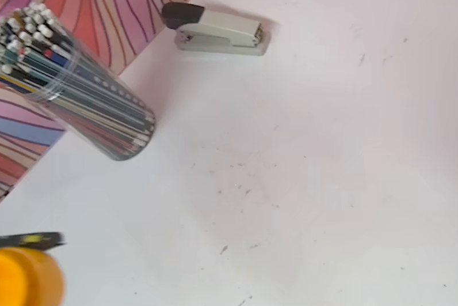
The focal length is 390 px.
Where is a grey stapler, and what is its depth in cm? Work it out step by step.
Pixel: (210, 31)
Opposite edges: (164, 23), (266, 34)
Apparent span = √((266 - 164)² + (34 - 23)²) = 103 px
Actual span ≈ 14.4 cm
Distance from the camera = focal length · actual span / apparent span = 390 · 14.4 / 103 = 54.5 cm
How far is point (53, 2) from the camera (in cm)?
55.6
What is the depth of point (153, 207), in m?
0.470
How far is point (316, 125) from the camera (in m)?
0.442
